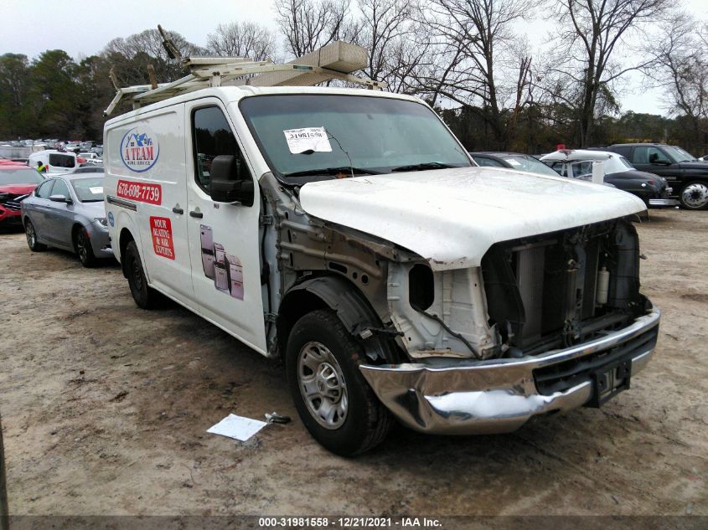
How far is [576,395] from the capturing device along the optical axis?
268cm

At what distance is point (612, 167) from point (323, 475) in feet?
42.4

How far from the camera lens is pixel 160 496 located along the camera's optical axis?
2.94 meters

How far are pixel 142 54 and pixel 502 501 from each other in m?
56.4

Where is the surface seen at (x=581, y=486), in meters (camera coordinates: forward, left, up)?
(2.92, -1.22, -1.19)

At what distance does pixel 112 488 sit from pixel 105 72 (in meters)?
79.8

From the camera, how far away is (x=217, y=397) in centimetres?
412

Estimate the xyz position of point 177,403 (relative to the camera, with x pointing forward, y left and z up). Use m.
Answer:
(4.04, 1.32, -1.04)

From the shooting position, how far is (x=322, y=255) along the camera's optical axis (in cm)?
312

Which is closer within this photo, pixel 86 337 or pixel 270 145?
pixel 270 145

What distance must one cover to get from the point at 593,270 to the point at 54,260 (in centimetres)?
978

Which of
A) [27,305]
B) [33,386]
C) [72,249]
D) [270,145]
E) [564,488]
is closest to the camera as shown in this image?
[564,488]

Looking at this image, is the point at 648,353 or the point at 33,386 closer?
the point at 648,353

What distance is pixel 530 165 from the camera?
1139 centimetres

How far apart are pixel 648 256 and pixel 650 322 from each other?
6.60 metres

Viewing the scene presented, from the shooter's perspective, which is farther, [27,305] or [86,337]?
[27,305]

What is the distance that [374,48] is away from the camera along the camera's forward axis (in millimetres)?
33781

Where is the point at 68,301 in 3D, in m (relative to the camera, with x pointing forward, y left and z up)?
(7.04, 3.71, -0.48)

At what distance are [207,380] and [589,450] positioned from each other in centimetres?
287

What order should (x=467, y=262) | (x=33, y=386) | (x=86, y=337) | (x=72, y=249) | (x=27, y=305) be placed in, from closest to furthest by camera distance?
(x=467, y=262) < (x=33, y=386) < (x=86, y=337) < (x=27, y=305) < (x=72, y=249)

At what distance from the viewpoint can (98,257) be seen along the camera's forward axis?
896 cm

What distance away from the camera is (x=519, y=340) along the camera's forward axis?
2.66 metres

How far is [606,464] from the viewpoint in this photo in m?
3.12
